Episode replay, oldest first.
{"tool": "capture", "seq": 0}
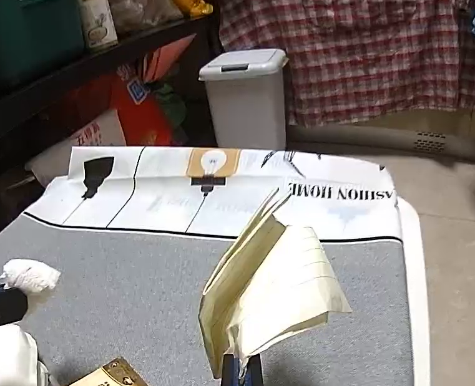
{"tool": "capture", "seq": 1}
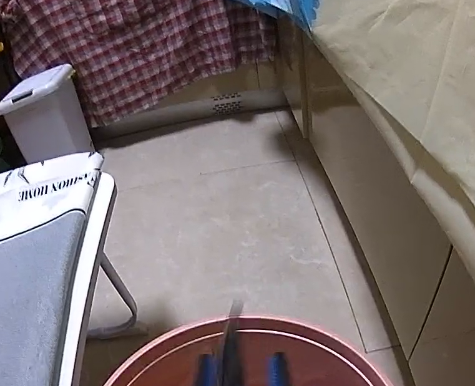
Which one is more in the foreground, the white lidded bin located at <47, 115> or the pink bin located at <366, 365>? pink bin
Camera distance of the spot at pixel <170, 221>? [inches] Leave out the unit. 34.8
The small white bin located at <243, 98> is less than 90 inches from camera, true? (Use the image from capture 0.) Yes
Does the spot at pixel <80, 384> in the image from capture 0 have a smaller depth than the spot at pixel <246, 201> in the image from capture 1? Yes
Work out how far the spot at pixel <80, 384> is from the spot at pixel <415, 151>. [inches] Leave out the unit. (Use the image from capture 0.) 45.6
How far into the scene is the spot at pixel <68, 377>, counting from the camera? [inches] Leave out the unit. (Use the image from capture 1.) 9.5
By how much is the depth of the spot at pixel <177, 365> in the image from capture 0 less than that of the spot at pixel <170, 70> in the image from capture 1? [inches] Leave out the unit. 34.6
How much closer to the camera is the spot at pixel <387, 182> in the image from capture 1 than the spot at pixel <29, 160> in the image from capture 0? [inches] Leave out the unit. 4.8
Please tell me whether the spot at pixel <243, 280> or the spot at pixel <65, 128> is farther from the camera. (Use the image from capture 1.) spot at pixel <65, 128>
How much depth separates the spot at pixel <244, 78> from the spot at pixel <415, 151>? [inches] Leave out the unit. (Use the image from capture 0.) 8.8
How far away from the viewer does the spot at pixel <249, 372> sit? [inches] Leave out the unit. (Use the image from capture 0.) 4.1
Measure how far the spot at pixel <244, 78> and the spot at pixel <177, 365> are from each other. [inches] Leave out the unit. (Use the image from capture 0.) 30.2
